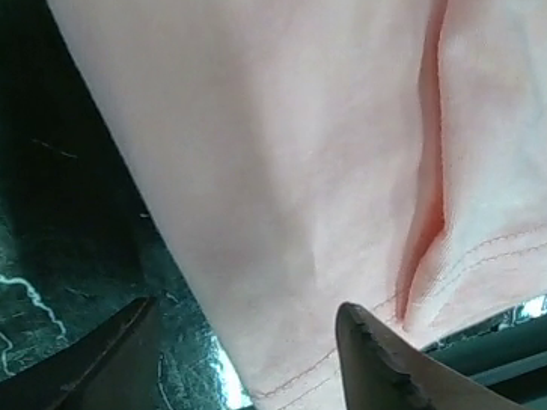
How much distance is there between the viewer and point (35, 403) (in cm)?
8.1

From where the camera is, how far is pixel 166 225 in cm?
14.3

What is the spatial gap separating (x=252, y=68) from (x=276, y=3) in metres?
0.015

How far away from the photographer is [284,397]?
17.0cm

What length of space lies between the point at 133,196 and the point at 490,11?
95 millimetres

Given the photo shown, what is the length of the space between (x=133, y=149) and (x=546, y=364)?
0.189 metres

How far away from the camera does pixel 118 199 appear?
0.144 metres

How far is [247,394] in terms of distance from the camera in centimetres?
18.6

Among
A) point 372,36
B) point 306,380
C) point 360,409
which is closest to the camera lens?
point 360,409

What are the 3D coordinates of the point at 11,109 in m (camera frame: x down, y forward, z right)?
(-0.021, 0.128, -0.057)

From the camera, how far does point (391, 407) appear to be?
9.5 centimetres

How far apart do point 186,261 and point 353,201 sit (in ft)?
0.155

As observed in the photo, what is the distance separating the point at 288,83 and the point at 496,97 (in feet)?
0.176

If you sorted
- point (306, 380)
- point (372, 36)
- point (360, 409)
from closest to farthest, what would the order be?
point (360, 409) → point (372, 36) → point (306, 380)

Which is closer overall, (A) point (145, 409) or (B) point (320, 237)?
(A) point (145, 409)

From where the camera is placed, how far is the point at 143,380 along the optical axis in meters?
0.130

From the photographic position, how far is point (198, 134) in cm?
13.6

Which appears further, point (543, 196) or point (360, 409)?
point (543, 196)

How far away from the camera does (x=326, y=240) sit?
160 millimetres

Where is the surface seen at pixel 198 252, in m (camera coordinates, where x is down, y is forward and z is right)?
(0.012, 0.148, -0.019)

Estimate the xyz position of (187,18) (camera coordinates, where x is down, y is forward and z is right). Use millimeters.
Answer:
(-39, 127, -18)

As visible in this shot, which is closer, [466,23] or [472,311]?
[466,23]
